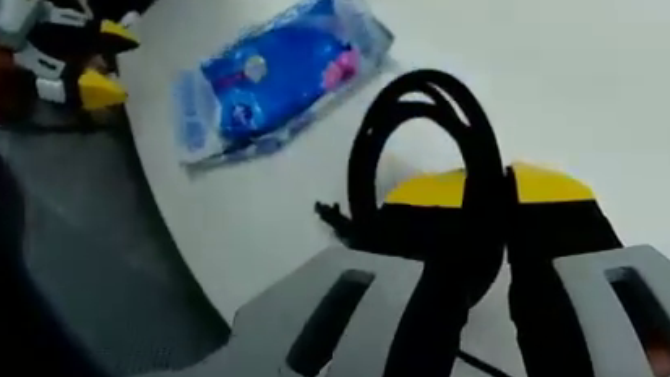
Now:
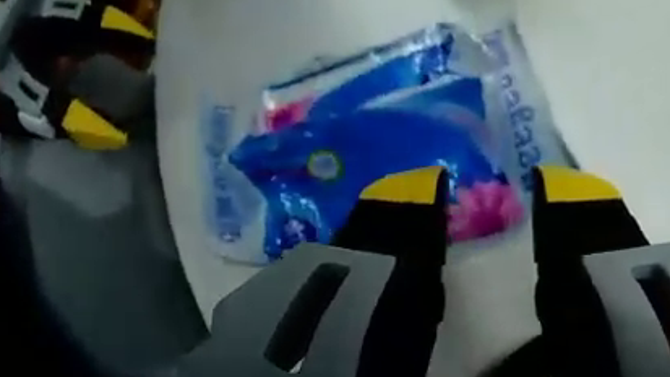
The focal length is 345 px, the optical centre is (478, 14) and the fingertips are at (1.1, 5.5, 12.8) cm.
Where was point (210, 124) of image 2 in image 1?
[180, 80]
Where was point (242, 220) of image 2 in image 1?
[206, 131]
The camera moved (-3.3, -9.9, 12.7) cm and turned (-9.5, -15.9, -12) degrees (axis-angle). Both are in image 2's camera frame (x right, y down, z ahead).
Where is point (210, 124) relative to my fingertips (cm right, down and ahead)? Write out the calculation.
Same point in image 1: (180, 80)
Lens distortion: too large to triangulate
Depth ≈ 15.9 cm
Right of the camera ≈ -16.8 cm
Down from the camera ≈ 6.9 cm
From the fingertips = (right, down, depth) − fingertips = (-16.8, 6.9, 15.9) − (1.1, 5.5, 12.8) = (-17.9, 1.4, 3.1) cm
Would the fingertips close on that exact spot? no
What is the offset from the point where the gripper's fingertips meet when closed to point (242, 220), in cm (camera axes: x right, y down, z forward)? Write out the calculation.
Same point in image 1: (206, 131)
Lens distortion: too large to triangulate
Depth ≈ 13.3 cm
Right of the camera ≈ -13.2 cm
Down from the camera ≈ 11.5 cm
From the fingertips = (right, down, depth) − fingertips = (-13.2, 11.5, 13.3) − (1.1, 5.5, 12.8) = (-14.3, 6.0, 0.5) cm
Would the fingertips close on that exact spot? no
